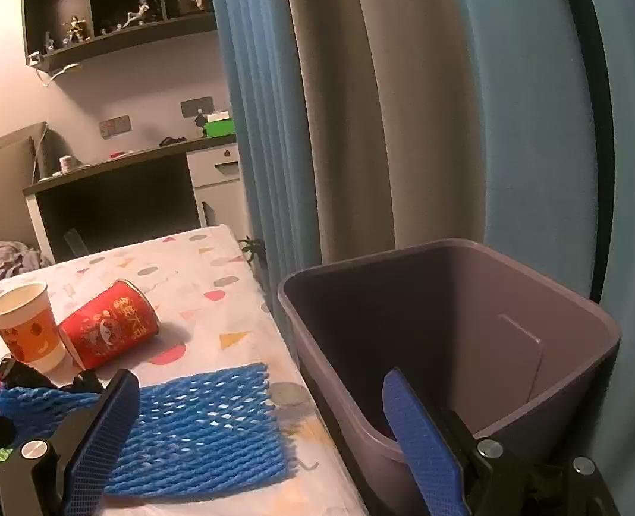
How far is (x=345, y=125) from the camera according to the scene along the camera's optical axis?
47.4 cm

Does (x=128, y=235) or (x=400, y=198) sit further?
(x=128, y=235)

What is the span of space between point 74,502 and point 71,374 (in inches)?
11.67

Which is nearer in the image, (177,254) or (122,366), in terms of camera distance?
(122,366)

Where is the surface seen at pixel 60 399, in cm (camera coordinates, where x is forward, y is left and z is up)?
(16.1, 14.5, -8.1)

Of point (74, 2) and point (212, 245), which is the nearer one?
point (212, 245)

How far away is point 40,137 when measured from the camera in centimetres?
141.6

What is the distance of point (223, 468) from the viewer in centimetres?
18.0

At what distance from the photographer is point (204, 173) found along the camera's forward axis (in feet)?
4.587

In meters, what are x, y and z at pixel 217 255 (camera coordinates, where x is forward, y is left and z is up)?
(0.547, 0.151, 0.005)

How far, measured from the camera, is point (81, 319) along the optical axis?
27.7cm

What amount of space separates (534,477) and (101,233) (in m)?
1.860

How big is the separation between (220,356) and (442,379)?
29.7cm

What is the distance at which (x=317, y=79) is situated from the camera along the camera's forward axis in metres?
0.448

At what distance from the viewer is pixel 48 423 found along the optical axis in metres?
0.154

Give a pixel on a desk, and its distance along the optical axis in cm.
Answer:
(119,190), 149.2 cm

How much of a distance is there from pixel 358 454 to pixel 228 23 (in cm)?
127.3

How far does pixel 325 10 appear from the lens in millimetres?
409
